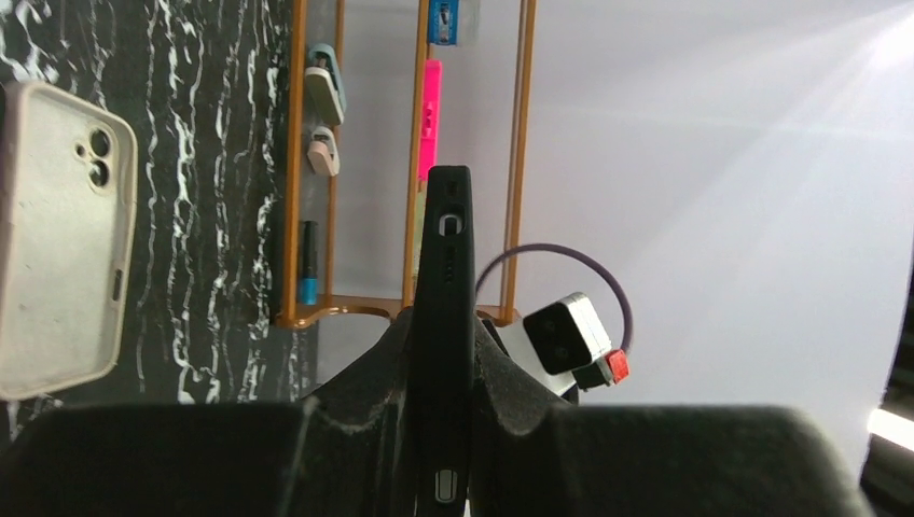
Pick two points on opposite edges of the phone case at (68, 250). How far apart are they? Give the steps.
Physical size: about 15.4 cm
Endpoints: (68, 94), (68, 386)
Size in pixels = 386 - 94 = 292 px
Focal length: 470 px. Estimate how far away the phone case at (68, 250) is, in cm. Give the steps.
Depth = focal length * physical size / size in pixels = 470 * 15.4 / 292 = 24.8 cm
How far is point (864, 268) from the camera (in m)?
0.759
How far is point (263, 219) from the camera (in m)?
0.507
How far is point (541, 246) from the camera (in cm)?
76.0
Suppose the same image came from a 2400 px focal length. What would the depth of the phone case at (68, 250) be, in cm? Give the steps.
Depth = focal length * physical size / size in pixels = 2400 * 15.4 / 292 = 126.6 cm
